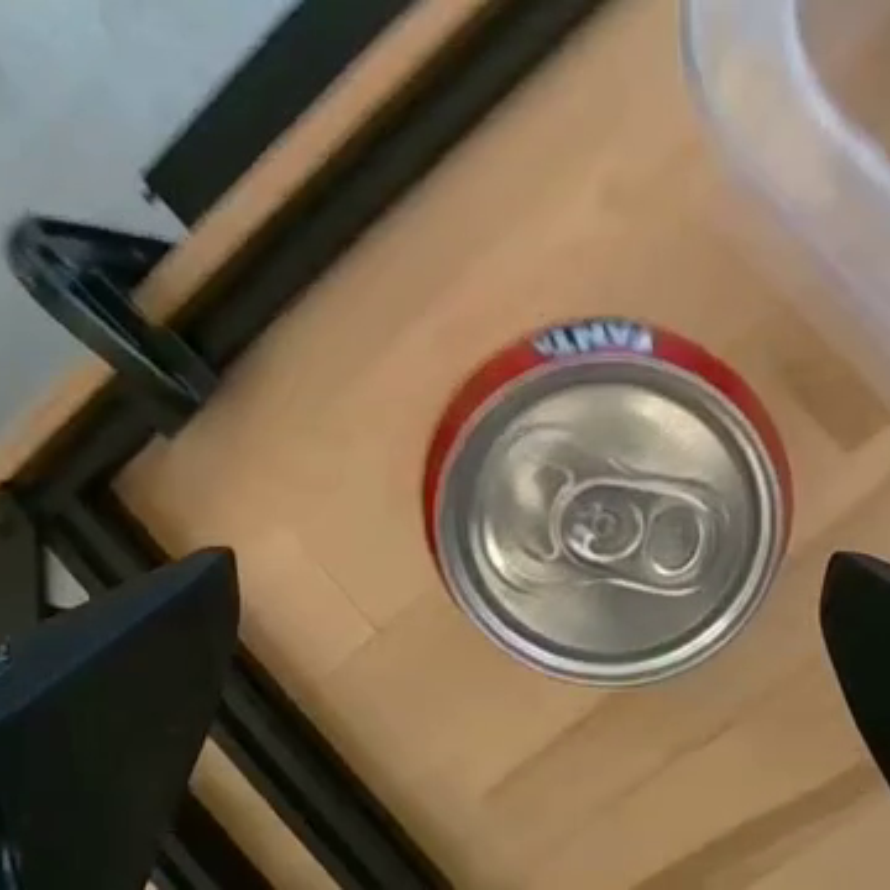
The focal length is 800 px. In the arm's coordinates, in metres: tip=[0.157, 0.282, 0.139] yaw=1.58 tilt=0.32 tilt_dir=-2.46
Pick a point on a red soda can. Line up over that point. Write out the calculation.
Red soda can: at (604, 503)
Where the gripper would land: (523, 553)
Offset right in the picture ≈ 0.013 m
Offset up in the picture ≈ 0.009 m
Picture right, in the arm's axes = (cos(yaw), sin(yaw)) = (cos(1.58), sin(1.58)) = (-0.009, 1.000)
Picture up, in the arm's axes = (-sin(yaw), cos(yaw)) = (-1.000, -0.009)
Move = offset right × picture right + offset up × picture up = 0.013 × (-0.009, 1.000) + 0.009 × (-1.000, -0.009) = (-0.009, 0.013) m
New position = tip + move = (0.157, 0.282) + (-0.009, 0.013) = (0.148, 0.295) m
Length of the move = √((-0.009)² + 0.013²) = 0.016 m
Lined up already (within 0.02 m)? 0.016 < 0.02, so yes
